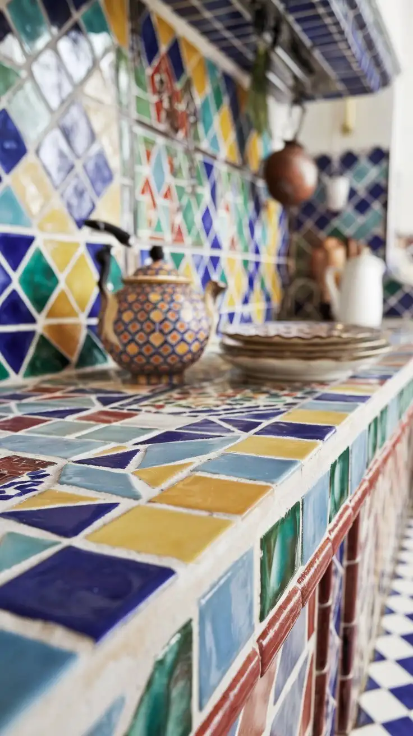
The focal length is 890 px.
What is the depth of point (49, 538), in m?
0.769
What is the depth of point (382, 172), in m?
2.554
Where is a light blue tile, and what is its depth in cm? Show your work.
Pixel: (225, 623)
Endpoints: (202, 707), (250, 550)
Apparent size = √((250 - 202)² + (707 - 550)²) = 164 px
Actual size ≈ 14.4 cm
Distance from the camera = focal length × actual size / apparent size = 890 × 14.4 / 164 = 78.1 cm
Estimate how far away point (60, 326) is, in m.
1.454
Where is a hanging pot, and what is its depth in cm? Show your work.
Pixel: (290, 173)
Endpoints: (288, 206), (302, 107)
Apparent size = √((302 - 288)² + (206 - 107)²) = 100 px
Actual size ≈ 25.2 cm
Distance from the camera = focal length × actual size / apparent size = 890 × 25.2 / 100 = 224.3 cm
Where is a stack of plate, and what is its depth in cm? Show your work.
Pixel: (302, 349)
Endpoints: (222, 349), (389, 348)
Apparent size = √((389 - 222)² + (349 - 348)²) = 167 px
Actual size ≈ 25.1 cm
Distance from the camera = focal length × actual size / apparent size = 890 × 25.1 / 167 = 133.8 cm
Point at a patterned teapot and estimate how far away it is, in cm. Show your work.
Pixel: (154, 316)
Endpoints: (96, 220), (182, 380)
Apparent size = √((182 - 96)² + (380 - 220)²) = 182 px
Actual size ≈ 27.1 cm
Distance from the camera = focal length × actual size / apparent size = 890 × 27.1 / 182 = 132.5 cm
